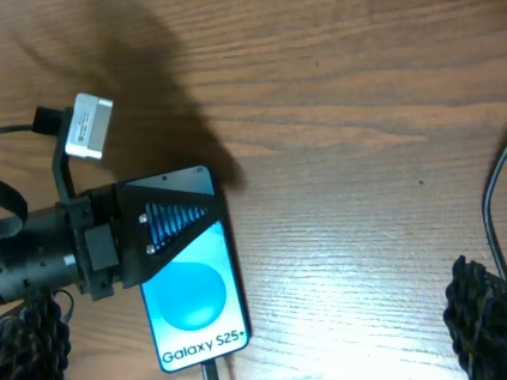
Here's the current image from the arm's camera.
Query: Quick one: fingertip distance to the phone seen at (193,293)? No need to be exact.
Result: Roughly 9in.
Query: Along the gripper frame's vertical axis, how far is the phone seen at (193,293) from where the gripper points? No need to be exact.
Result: 6in down.
